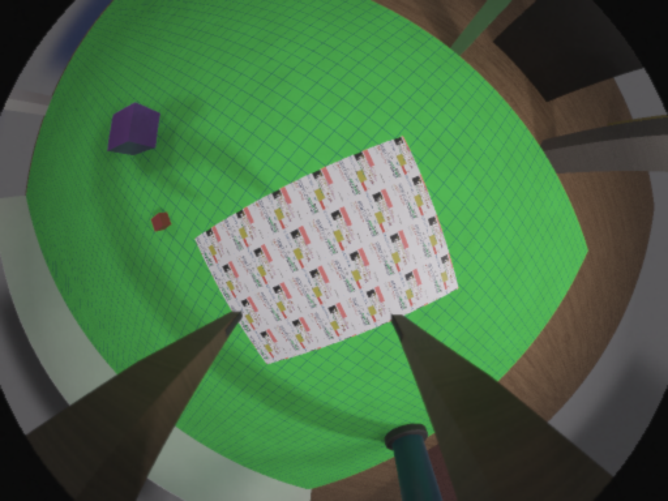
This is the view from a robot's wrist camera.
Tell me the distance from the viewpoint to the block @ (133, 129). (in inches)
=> Depth: 7.2 in.
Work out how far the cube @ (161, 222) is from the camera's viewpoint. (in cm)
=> It's 23.9 cm away.
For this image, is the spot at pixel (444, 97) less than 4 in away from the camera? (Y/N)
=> N.
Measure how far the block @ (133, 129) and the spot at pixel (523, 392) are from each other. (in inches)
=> Straight line: 110.5 in.
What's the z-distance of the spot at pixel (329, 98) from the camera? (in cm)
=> It's roughly 22.6 cm from the lens.
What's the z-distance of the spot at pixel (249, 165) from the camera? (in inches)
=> Depth: 9.6 in.
